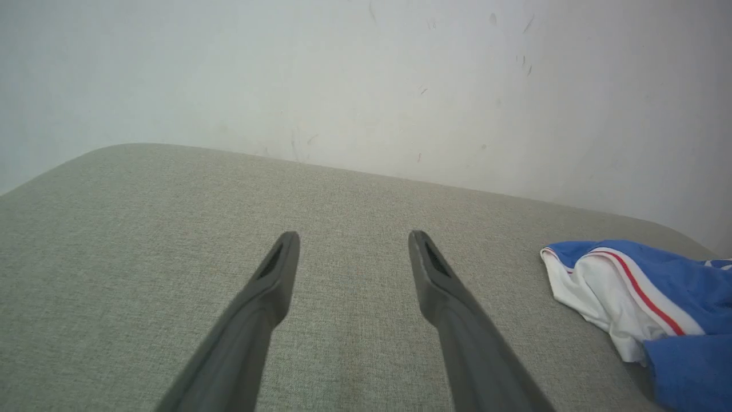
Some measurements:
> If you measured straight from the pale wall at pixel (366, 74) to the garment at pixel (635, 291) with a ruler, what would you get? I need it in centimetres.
Straight line: 47.7 centimetres.
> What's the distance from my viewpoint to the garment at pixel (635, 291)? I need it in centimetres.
Approximately 22.2 centimetres.
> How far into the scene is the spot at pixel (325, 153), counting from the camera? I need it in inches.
Depth: 23.6 inches.
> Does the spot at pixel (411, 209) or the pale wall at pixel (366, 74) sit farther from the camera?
The more distant is the pale wall at pixel (366, 74).
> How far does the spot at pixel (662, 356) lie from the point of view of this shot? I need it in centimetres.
It's about 18.1 centimetres away.
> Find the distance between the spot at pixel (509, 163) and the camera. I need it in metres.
Close to 0.604 metres.
